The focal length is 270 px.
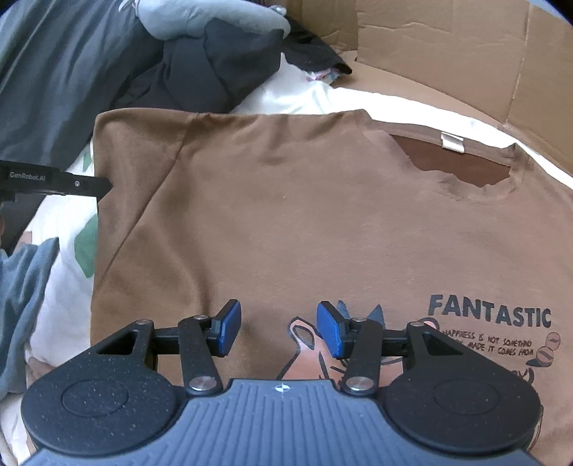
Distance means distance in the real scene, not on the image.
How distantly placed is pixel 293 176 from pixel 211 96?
141 mm

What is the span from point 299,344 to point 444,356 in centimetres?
10.8

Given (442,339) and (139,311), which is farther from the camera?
(139,311)

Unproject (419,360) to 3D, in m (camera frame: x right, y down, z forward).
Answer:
(0.039, 0.033, 0.064)

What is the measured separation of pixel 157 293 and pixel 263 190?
0.124m

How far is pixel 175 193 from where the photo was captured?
8.94 inches

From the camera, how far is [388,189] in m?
0.209

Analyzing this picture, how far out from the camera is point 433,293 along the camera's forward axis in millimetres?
161

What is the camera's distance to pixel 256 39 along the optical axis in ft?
0.873

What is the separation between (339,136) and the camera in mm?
252

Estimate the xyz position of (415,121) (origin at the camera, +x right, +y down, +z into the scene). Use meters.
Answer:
(0.148, -0.139, 0.252)

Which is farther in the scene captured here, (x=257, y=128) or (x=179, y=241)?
(x=257, y=128)

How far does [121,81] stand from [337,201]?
0.378 meters

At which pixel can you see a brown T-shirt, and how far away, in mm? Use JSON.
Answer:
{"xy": [293, 222], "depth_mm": 209}

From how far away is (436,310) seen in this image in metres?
0.155

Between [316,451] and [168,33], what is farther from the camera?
[168,33]

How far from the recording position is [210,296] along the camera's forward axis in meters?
0.185

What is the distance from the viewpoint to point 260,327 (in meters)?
0.170
